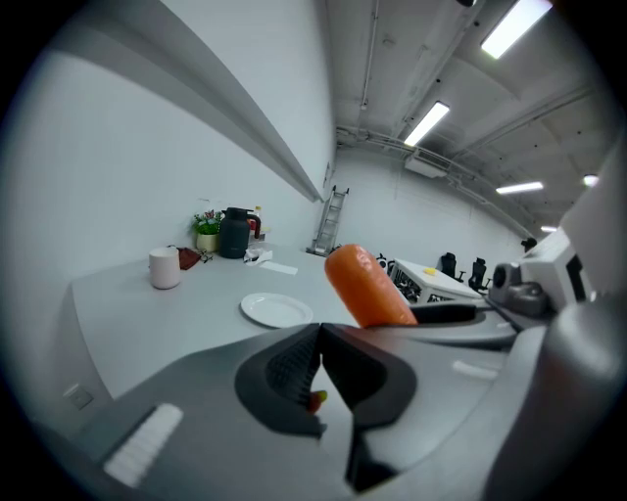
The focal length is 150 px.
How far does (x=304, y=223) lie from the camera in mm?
2666

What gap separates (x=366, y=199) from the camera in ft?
11.579

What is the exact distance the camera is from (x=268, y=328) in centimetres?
28.7

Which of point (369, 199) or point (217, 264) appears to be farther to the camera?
point (369, 199)

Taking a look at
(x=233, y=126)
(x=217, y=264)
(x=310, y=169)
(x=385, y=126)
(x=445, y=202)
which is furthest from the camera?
(x=445, y=202)

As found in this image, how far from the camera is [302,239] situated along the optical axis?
2.798m

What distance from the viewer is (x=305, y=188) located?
7.279 feet

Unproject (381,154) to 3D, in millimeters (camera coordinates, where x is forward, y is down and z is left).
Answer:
(3309, -2556, -1755)

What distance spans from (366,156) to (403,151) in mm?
933

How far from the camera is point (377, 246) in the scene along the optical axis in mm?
3642

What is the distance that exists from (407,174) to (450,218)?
172.9cm

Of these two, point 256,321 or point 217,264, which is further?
point 217,264

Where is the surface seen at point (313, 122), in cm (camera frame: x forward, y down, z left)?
(130.0, -138.0, 1.2)

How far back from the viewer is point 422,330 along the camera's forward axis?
0.222 ft

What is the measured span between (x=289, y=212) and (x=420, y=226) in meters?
3.482

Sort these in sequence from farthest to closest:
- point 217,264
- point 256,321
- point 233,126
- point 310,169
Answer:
point 310,169
point 233,126
point 217,264
point 256,321

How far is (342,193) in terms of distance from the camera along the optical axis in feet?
11.705

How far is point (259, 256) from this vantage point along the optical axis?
622mm

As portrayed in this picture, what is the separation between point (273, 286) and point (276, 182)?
1137 millimetres

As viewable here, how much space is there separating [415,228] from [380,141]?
2.321 meters

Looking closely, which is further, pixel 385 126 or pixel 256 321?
pixel 385 126

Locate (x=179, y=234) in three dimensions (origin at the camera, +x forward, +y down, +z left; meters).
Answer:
(0.503, -0.070, 0.580)

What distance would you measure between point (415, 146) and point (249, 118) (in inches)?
129.86
